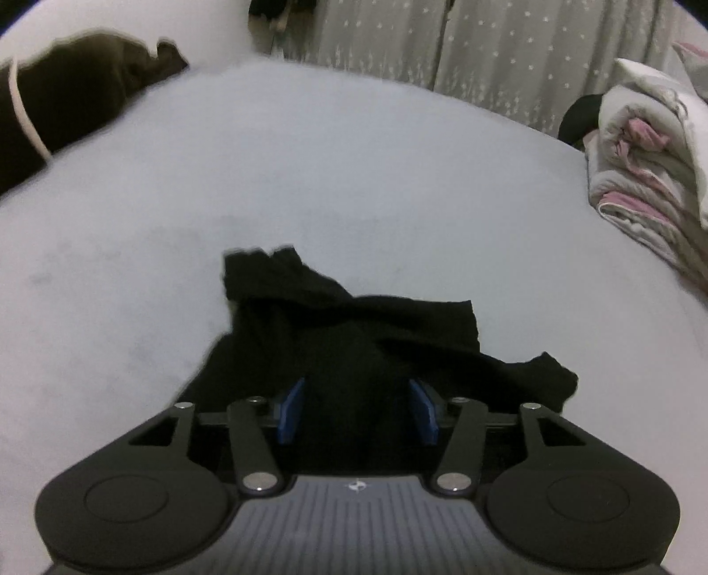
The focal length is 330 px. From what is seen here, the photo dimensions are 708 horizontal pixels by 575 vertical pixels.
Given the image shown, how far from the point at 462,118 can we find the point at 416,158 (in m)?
0.409

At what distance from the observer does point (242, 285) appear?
0.185 m

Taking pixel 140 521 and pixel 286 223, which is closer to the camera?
pixel 140 521

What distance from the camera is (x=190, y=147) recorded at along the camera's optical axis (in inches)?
15.48

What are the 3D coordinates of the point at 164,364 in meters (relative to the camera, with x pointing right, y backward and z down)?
(-0.120, -0.176, 0.036)

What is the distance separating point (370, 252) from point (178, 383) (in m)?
0.180

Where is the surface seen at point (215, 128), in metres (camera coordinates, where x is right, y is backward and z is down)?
(-0.238, -0.454, -0.298)

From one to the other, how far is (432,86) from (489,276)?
1969 millimetres

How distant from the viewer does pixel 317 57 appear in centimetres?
179.7

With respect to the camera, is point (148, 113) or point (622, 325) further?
point (148, 113)

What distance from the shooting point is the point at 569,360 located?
0.222 meters

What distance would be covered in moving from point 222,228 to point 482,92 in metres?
1.979

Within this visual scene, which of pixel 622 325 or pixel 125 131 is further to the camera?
pixel 125 131

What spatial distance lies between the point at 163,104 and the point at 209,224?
0.611 meters

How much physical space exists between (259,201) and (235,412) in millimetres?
268

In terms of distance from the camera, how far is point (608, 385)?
0.684ft

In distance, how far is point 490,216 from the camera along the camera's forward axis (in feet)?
1.164

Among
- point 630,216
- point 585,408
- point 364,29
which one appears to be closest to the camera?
point 585,408

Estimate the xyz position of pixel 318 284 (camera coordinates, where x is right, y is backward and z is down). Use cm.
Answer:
(-2.4, -19.5, -1.3)

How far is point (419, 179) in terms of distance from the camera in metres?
0.390

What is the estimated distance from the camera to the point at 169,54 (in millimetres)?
699

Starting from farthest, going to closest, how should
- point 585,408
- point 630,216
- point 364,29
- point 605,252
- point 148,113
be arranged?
point 364,29 > point 148,113 > point 630,216 > point 605,252 > point 585,408

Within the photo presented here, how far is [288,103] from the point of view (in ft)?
1.906
